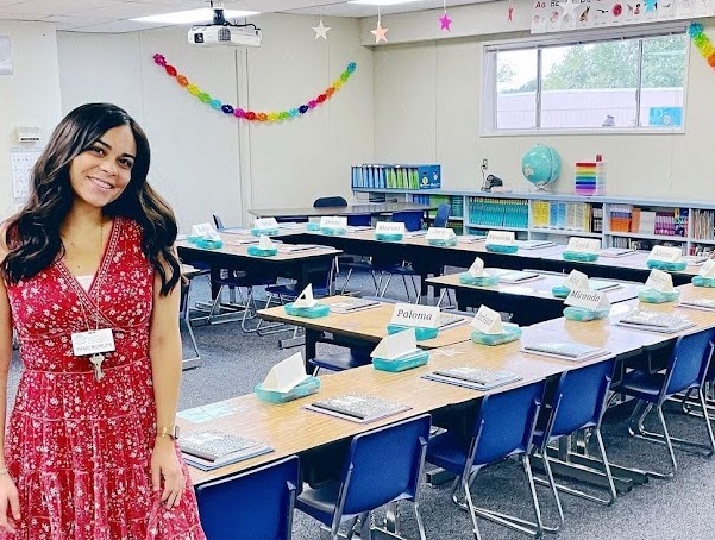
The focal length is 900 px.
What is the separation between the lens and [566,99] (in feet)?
32.5

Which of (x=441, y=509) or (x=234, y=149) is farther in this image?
(x=234, y=149)

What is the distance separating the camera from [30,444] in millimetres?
1981

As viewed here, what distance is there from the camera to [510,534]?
12.1 feet

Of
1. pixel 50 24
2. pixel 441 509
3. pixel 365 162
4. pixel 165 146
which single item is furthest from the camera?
pixel 365 162

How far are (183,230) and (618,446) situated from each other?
6.79 m

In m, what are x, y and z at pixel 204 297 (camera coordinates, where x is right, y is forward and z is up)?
(-1.56, 9.16, -0.28)

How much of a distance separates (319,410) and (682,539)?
1.64m

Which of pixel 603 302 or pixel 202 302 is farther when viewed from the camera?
pixel 202 302

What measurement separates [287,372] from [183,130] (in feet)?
24.6

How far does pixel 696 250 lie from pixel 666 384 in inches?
183

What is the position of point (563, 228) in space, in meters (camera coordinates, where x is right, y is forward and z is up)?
(2.17, 9.52, 0.43)

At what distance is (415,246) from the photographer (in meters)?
7.72

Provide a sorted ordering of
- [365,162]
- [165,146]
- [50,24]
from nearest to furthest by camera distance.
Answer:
1. [50,24]
2. [165,146]
3. [365,162]

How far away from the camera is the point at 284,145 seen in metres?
11.1

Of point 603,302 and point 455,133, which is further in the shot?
point 455,133

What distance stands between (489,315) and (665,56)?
596 centimetres

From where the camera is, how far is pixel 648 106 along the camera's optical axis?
9.20 metres

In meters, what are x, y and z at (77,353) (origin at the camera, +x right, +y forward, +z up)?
(-0.60, 1.95, -0.18)

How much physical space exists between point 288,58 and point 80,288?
937 cm

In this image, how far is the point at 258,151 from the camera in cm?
1094

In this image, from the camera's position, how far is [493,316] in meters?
4.11

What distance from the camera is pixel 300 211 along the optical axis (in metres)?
10.3
